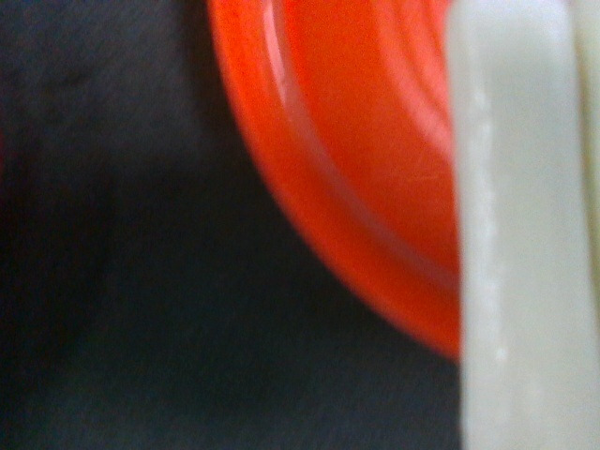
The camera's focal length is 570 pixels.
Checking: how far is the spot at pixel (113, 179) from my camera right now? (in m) approx. 0.140 meters
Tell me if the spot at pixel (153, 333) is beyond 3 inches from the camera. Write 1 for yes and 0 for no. 1
